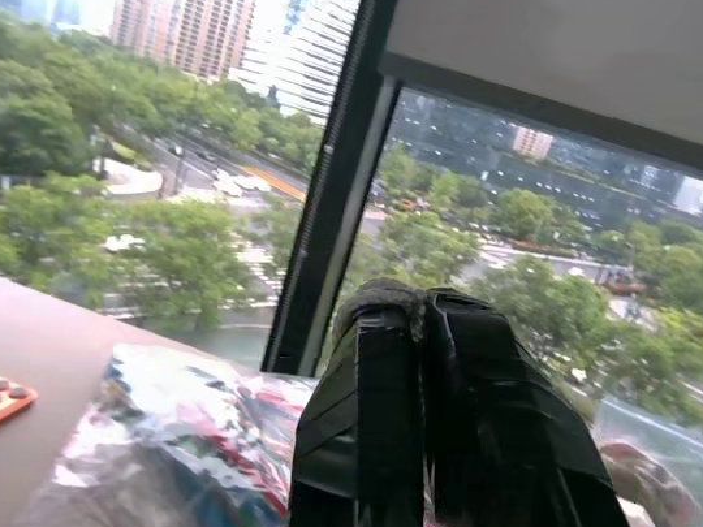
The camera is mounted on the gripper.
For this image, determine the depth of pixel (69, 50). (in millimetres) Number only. 991
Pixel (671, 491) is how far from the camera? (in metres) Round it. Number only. 0.72
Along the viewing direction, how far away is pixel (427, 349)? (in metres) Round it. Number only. 0.08
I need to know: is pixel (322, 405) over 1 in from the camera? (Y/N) Y
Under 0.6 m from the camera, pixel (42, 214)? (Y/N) N
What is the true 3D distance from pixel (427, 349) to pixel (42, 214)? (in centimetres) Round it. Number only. 125
